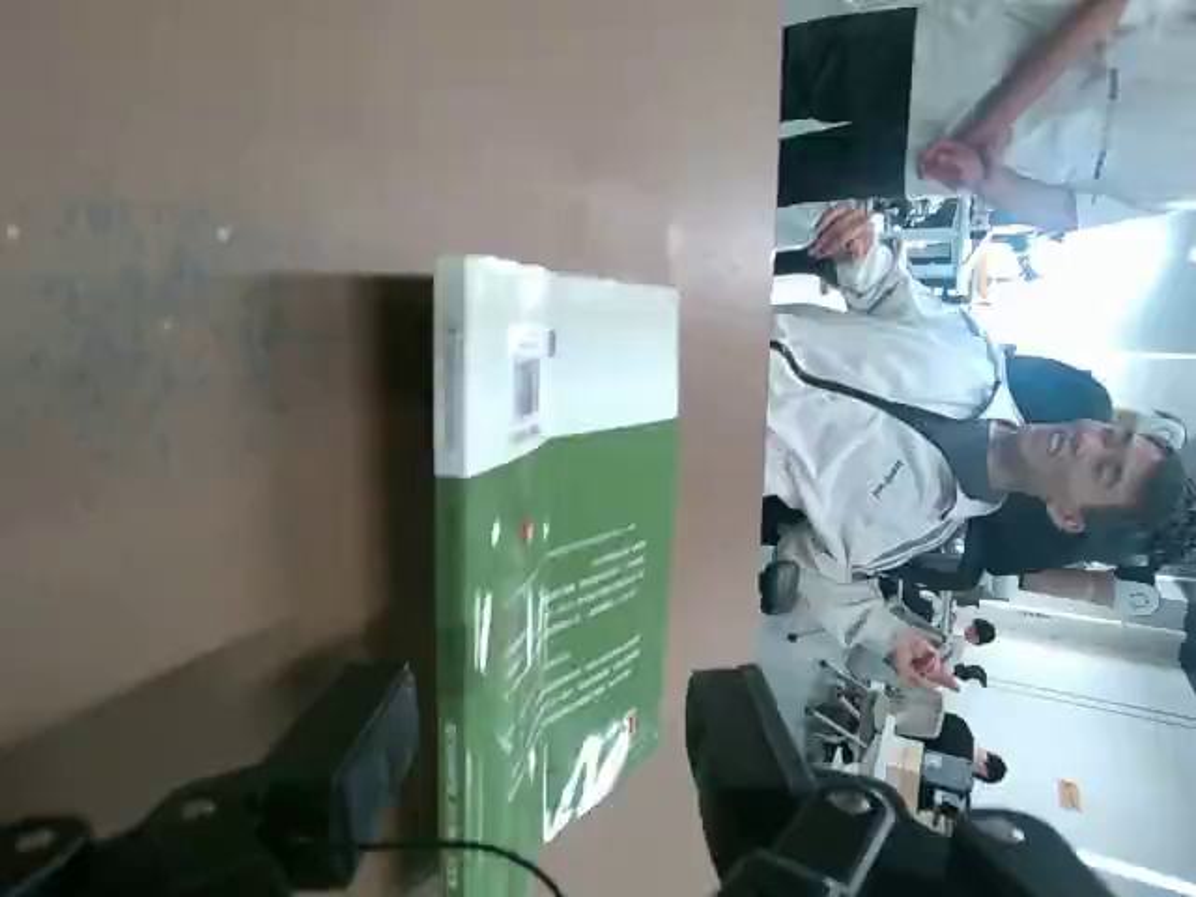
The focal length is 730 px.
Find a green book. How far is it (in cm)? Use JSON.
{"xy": [554, 363], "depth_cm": 26.6}
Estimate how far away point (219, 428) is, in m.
0.178
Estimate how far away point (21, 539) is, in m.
0.142
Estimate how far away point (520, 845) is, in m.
0.265
